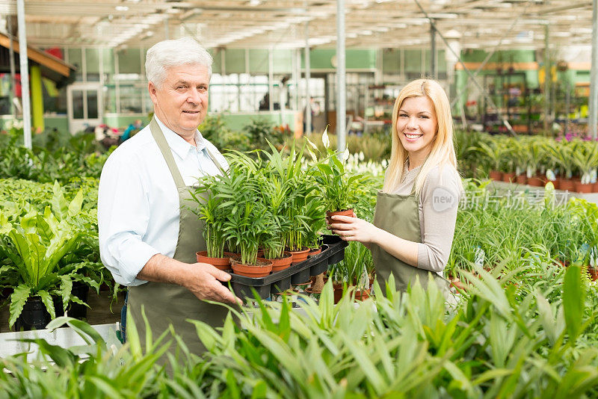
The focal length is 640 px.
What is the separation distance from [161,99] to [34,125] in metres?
15.9

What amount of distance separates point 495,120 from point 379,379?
59.4ft

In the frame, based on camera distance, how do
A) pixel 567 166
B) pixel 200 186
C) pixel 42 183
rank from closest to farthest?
pixel 200 186
pixel 42 183
pixel 567 166

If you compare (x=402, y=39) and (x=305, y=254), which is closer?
(x=305, y=254)

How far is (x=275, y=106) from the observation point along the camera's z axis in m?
20.5

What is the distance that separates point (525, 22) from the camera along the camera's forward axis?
48.4 feet

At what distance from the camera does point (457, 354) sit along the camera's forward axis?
4.32 feet

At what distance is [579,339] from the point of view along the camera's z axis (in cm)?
157

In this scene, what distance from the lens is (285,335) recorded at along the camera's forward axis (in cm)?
134

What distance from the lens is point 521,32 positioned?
18531 mm

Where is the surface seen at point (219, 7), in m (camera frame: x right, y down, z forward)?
(-1.28, -3.09, 10.28)

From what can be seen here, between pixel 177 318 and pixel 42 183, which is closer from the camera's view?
pixel 177 318

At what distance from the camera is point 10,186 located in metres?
4.73

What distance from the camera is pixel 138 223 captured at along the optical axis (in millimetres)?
1910

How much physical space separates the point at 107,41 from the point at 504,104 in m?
12.3

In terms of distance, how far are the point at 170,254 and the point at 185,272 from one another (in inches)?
9.3

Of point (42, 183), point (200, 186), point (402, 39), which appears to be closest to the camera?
point (200, 186)

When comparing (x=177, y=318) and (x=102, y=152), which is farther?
(x=102, y=152)

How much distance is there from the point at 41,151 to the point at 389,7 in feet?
25.5

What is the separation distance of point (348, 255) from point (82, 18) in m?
13.2

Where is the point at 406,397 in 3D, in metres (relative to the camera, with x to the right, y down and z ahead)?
(0.19, 0.35, 1.13)

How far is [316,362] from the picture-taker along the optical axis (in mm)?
1165

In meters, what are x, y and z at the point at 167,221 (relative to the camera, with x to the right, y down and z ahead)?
(-0.41, 0.07, 2.00)
